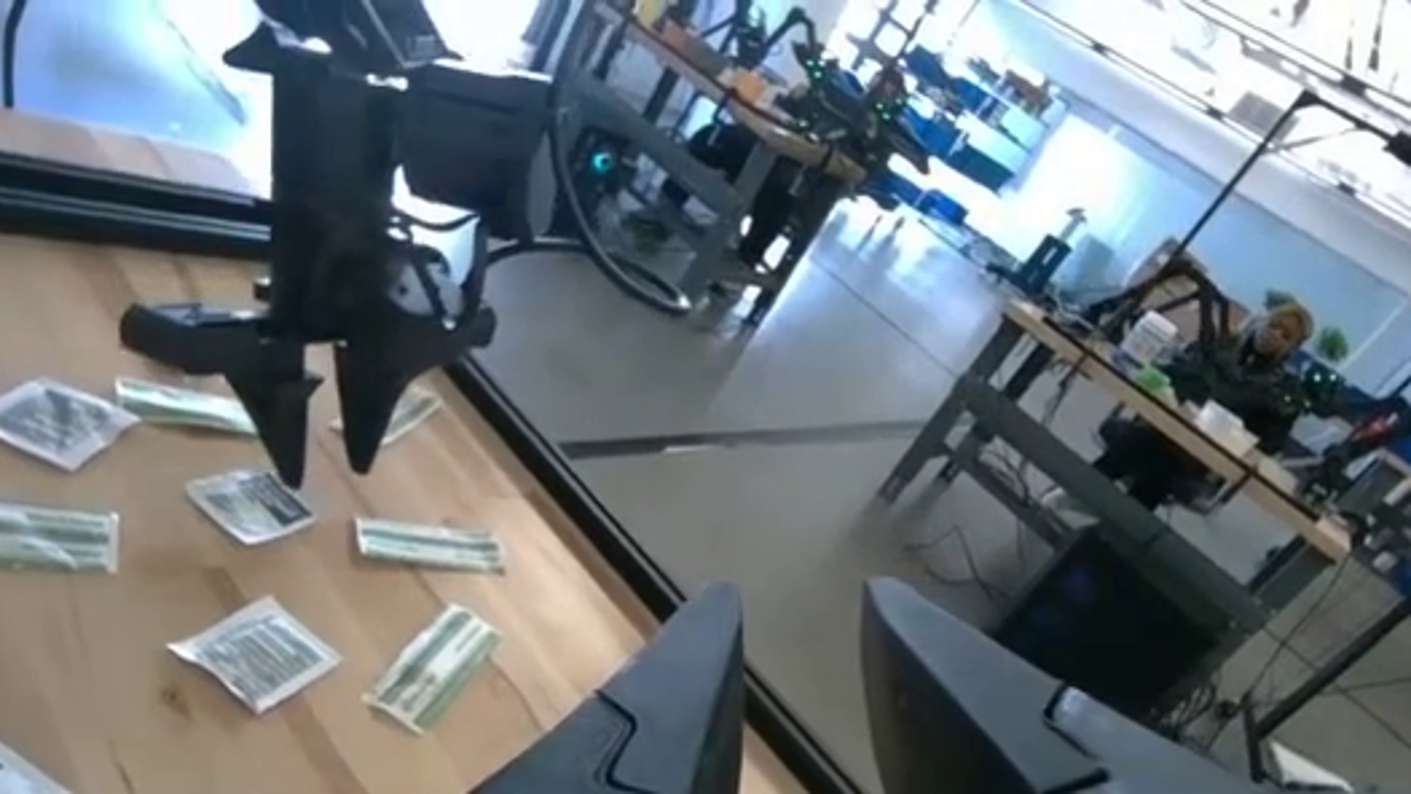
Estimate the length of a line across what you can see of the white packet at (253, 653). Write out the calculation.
True size ~ 4.5 cm
Endpoints: (226, 685), (288, 614)
Apparent size = sqrt((288 - 226)**2 + (685 - 614)**2) = 94 px
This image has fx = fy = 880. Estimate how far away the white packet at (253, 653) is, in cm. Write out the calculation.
Depth = focal length * true size / apparent size = 880 * 4.5 / 94 = 42.1 cm
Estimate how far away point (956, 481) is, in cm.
375.2
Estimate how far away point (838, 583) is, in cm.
260.7
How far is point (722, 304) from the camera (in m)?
3.95
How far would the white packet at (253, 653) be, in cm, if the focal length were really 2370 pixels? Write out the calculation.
Depth = focal length * true size / apparent size = 2370 * 4.5 / 94 = 113.5 cm
